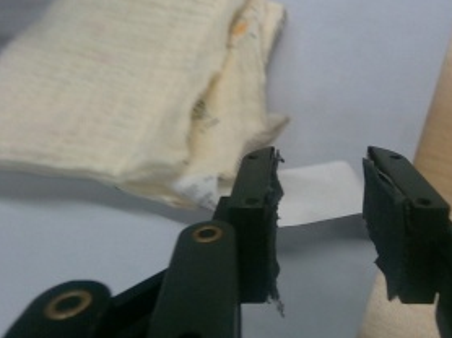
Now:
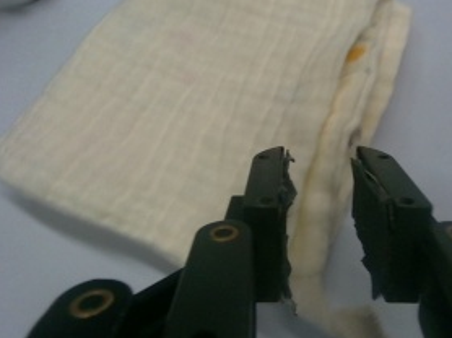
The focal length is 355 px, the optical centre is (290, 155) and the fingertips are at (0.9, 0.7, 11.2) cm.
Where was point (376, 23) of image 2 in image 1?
[254, 8]
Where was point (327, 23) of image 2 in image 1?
[216, 11]
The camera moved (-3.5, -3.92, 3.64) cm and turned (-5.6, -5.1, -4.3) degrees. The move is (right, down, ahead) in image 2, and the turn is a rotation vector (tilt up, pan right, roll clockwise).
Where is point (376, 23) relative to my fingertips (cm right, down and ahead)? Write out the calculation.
In image 1: (254, 8)
Lens distortion: small
Corrected for the turn = (254, 8) rotated by (5.6, 5.1, 4.3) degrees = (298, -35)
Disparity in x = 298 - 376 = -78 px
Pixels from centre = 298 - 290 = 8 px
Depth = (focal length * move right - pixels from centre * move ahead) / disparity = (355 * (-3.5) - 8 * 3.64) / (-78) = (-1242.5 - 29.12) / (-78) = -1271.62 / (-78) = 16.3 cm
Right of the camera = (x - centre x) * depth / focal length = (376 - 290) * 16.3 / 355 = 3.9 cm
Down from the camera = (y - centre y) * depth / focal length = (23 - 155) * 16.3 / 355 = -6.1 cm
From the fingertips = (right, down, depth) - fingertips = (3.9, -6.1, 16.3) - (0.9, 0.7, 11.2) = (3.0, -6.8, 5.1) cm
Would the fingertips close on that exact spot? no
